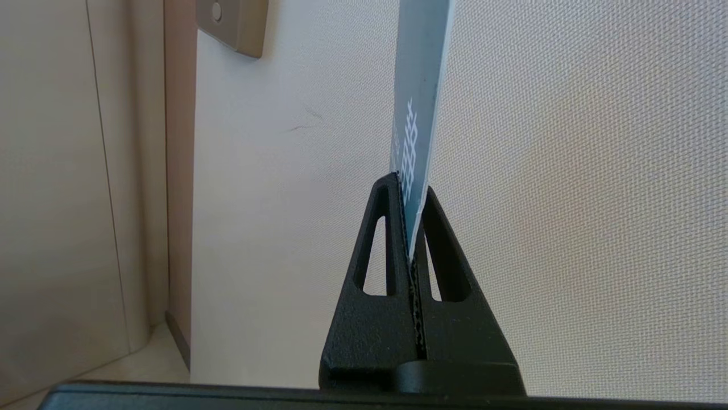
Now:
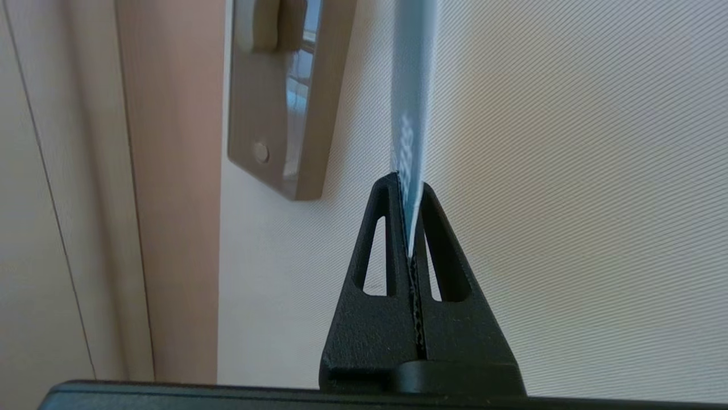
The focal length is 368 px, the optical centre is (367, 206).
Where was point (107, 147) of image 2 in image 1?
[145, 59]
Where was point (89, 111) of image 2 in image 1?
[133, 24]
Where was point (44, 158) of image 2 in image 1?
[95, 58]
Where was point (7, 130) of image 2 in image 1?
[69, 28]
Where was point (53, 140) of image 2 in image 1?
[103, 44]
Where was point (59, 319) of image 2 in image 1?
[96, 204]
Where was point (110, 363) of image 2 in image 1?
[133, 255]
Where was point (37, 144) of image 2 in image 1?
[91, 45]
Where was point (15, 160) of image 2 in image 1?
[73, 56]
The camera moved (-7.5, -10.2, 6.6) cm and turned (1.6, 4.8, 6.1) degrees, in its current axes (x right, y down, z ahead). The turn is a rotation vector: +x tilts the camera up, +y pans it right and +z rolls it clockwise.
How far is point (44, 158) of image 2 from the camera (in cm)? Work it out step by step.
In image 1: (95, 58)
Lens distortion: small
With the camera's turn undone = (95, 58) rotated by (-1.6, -4.8, -6.1) degrees = (32, 93)
Shift in y = 93 − 158 = -65 px
Pixels from centre = 93 − 206 = -113 px
Depth = (focal length × move down − pixels from centre × move ahead) / shift = (368 × (-10.2) − (-113) × 6.6) / (-65) = (-3753.6 − (-745.8)) / (-65) = -3007.8 / (-65) = 46.3 cm
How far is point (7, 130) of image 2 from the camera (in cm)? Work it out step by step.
In image 1: (69, 28)
Lens distortion: small
With the camera's turn undone = (69, 28) rotated by (-1.6, -4.8, -6.1) degrees = (0, 63)
Shift in y = 63 − 130 = -67 px
Pixels from centre = 63 − 206 = -143 px
Depth = (focal length × move down − pixels from centre × move ahead) / shift = (368 × (-10.2) − (-143) × 6.6) / (-67) = (-3753.6 − (-943.8)) / (-67) = -2809.8 / (-67) = 41.9 cm
